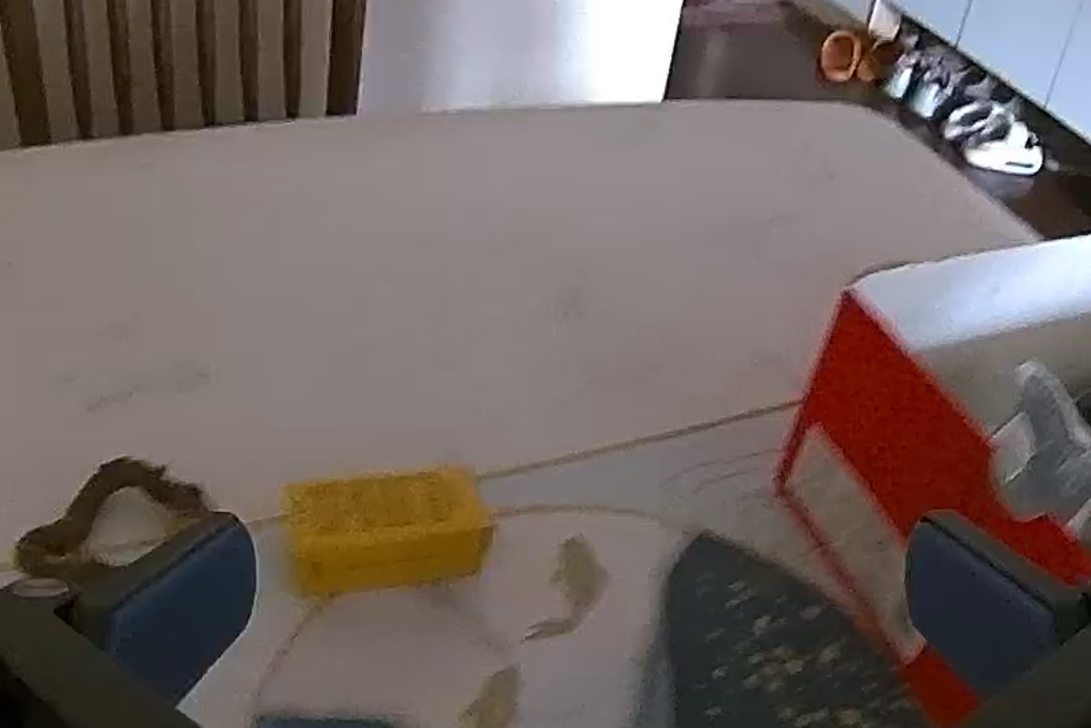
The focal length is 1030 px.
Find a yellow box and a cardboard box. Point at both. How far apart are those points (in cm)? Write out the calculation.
Yellow box: at (390, 529), depth ≈ 35.6 cm
Cardboard box: at (910, 392), depth ≈ 35.6 cm
Offset in the image plane ≈ 19.2 cm
Depth offset = 35.6 - 35.6 = 0.0 cm
Distance = √(offset in the image plane² + depth offset²) = √(19.2² + 0.0²) = 19.2 cm
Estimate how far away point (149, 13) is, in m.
1.12
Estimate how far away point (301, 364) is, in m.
0.46
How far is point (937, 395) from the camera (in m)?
0.34
